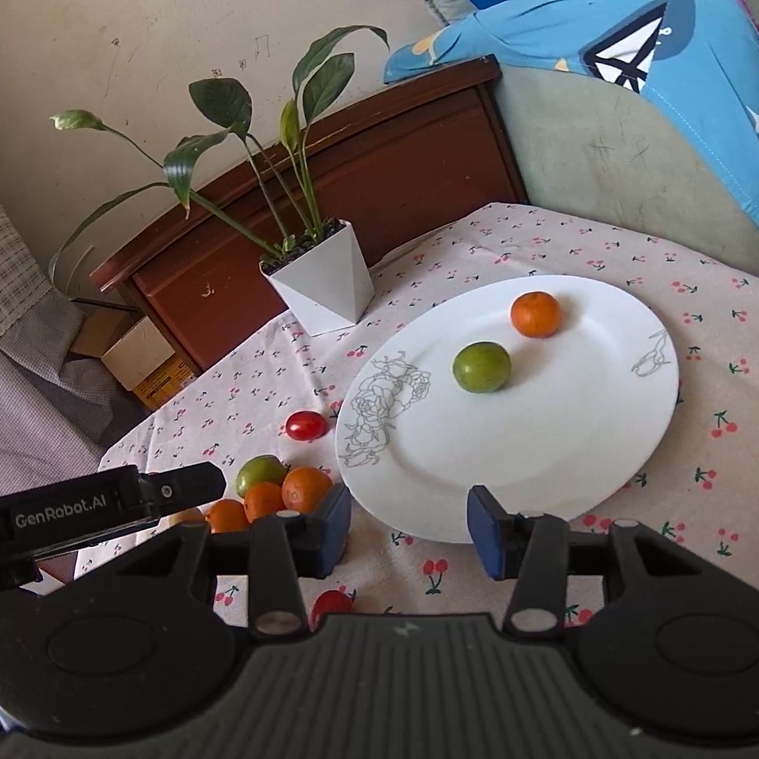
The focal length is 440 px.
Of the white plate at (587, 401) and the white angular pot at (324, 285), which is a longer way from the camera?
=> The white angular pot
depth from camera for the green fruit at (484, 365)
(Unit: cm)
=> 23.3 centimeters
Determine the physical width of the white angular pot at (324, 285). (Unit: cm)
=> 8.1 centimeters
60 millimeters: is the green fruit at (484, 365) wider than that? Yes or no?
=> No
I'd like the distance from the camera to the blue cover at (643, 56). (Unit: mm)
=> 215 millimeters
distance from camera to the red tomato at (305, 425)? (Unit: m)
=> 0.291 meters
